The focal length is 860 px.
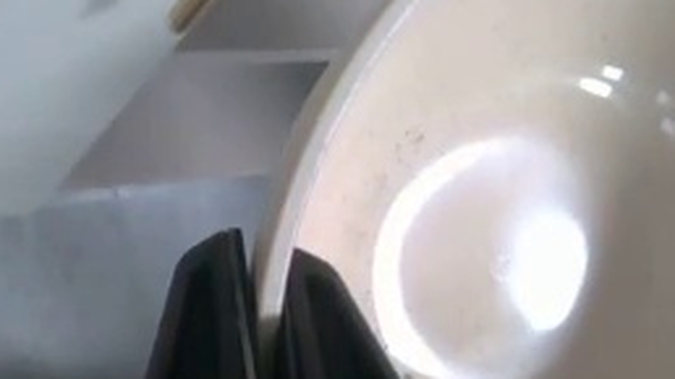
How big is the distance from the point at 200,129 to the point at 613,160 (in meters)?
0.718

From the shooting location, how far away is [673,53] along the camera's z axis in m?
0.175

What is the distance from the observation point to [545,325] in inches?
7.42

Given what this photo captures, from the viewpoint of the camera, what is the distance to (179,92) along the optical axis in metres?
0.865

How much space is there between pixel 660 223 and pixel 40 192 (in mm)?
637

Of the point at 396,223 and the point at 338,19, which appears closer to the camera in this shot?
the point at 396,223

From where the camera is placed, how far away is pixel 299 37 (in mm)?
613

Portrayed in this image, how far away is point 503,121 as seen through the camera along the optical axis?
6.83 inches

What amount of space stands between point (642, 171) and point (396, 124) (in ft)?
0.197

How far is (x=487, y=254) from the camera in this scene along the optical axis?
181 millimetres

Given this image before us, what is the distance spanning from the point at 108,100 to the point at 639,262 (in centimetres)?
41.8

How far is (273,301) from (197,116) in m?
0.779

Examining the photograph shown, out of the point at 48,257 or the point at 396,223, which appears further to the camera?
the point at 48,257

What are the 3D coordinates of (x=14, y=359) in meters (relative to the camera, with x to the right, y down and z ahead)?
(-0.333, 0.172, 0.826)

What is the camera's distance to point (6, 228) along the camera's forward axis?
0.858 m

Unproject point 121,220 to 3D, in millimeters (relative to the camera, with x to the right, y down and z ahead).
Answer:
(-243, 33, 933)

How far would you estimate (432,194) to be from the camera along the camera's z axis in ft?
0.568

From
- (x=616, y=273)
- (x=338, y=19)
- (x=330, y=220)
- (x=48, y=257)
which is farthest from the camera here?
(x=48, y=257)

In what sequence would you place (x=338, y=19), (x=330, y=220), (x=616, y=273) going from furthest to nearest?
(x=338, y=19) → (x=616, y=273) → (x=330, y=220)

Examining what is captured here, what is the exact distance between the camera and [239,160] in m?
0.892

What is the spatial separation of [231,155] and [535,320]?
2.360 feet

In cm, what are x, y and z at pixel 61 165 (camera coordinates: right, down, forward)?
(-22.2, -2.1, 66.5)

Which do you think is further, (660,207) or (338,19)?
(338,19)
